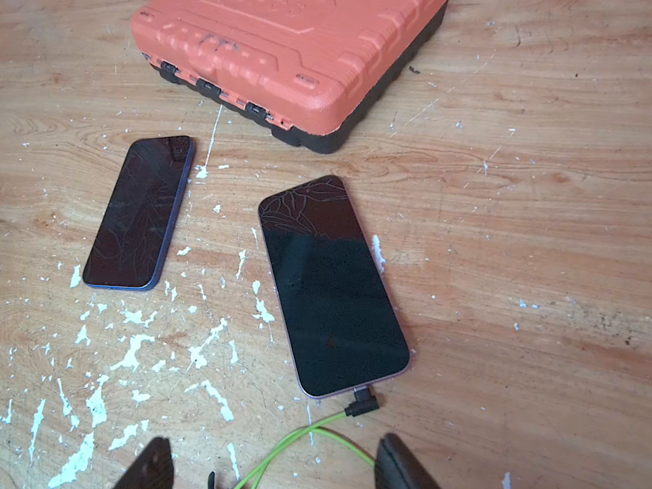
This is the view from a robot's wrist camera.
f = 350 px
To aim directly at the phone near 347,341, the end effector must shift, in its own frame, down.
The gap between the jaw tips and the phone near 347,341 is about 13.8 cm.
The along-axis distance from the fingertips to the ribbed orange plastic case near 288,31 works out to 28.2 cm.
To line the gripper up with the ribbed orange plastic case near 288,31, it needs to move 0.8 cm to the right.
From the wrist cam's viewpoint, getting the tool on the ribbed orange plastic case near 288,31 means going up.
